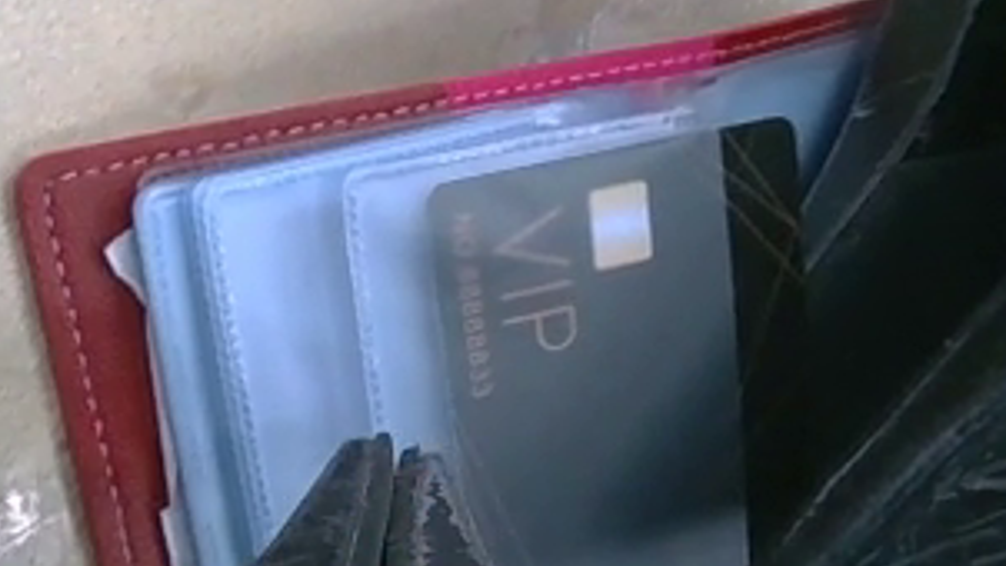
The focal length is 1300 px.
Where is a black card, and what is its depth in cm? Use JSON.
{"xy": [617, 291], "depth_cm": 17.7}
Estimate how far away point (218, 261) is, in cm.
16.1
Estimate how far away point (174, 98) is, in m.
0.174
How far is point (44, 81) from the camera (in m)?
0.159
